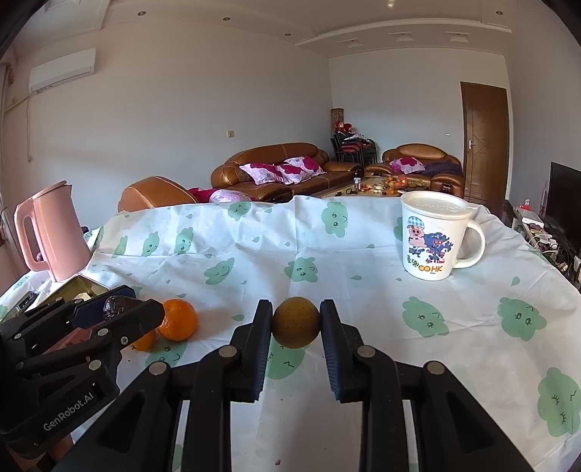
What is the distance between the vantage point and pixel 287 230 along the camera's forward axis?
0.388m

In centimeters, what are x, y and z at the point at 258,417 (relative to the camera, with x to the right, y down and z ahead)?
(-2.4, 13.0, 12.9)

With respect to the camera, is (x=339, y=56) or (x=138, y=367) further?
(x=339, y=56)

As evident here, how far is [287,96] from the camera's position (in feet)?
11.039

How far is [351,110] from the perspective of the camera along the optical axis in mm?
4066

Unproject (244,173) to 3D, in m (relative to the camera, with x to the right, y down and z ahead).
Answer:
(-0.532, -0.731, 2.605)

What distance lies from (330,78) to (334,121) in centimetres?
101.6

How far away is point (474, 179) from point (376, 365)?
173.60 inches

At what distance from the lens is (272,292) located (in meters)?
0.264

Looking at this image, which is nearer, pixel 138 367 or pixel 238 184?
pixel 138 367

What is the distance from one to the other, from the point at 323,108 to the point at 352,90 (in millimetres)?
734

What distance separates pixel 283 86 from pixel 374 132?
6.184 ft

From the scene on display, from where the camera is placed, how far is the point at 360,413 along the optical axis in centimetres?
12.5

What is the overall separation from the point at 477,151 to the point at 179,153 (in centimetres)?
446.8

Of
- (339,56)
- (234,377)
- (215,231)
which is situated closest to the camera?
(234,377)

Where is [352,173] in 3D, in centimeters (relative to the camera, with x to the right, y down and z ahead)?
(91.9, -95.0, 333.7)

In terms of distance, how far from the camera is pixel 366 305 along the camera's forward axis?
237mm

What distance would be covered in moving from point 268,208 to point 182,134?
8.398 ft

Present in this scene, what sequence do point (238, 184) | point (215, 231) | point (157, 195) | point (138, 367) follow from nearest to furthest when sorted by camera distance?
point (138, 367)
point (215, 231)
point (157, 195)
point (238, 184)

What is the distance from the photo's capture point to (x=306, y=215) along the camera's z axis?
15.46 inches

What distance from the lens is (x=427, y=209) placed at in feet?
0.774

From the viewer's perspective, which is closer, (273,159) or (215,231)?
(215,231)

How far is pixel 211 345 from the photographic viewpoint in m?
0.203
